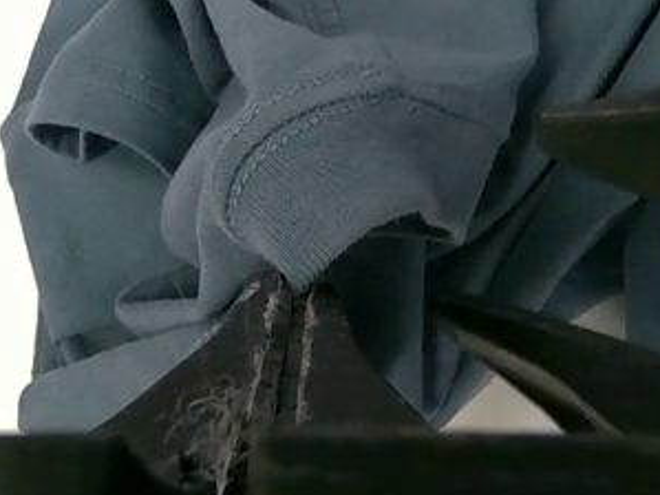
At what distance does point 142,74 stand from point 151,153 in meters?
0.022

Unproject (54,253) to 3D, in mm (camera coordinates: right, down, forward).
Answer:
(-90, 2, 284)

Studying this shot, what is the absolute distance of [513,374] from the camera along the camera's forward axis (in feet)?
0.518

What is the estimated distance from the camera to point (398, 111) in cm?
16.5

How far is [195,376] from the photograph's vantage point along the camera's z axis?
9.8 cm

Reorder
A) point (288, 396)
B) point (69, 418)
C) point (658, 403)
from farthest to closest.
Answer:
1. point (69, 418)
2. point (658, 403)
3. point (288, 396)

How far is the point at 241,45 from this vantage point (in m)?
0.184

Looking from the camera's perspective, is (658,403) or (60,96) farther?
(60,96)

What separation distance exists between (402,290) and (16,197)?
0.447 feet

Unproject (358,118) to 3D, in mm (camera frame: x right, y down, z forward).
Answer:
(5, -24, 158)

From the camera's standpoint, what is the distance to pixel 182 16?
0.721ft

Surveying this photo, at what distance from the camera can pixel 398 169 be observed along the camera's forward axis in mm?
157

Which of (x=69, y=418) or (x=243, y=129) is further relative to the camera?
(x=69, y=418)

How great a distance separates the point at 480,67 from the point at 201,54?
0.078 m

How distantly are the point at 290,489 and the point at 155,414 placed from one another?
0.057 metres

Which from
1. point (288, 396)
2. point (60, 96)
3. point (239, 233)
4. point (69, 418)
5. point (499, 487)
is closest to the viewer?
point (499, 487)

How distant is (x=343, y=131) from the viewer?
15.5 centimetres

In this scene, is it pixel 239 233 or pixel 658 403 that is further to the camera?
pixel 239 233

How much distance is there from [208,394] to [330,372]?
0.015 m

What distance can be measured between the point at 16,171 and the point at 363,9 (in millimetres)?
135

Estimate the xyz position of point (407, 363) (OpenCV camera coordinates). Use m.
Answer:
(0.021, 0.031, 0.240)

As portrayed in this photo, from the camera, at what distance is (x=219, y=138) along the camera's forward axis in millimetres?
161

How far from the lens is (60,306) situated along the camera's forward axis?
28.6 cm
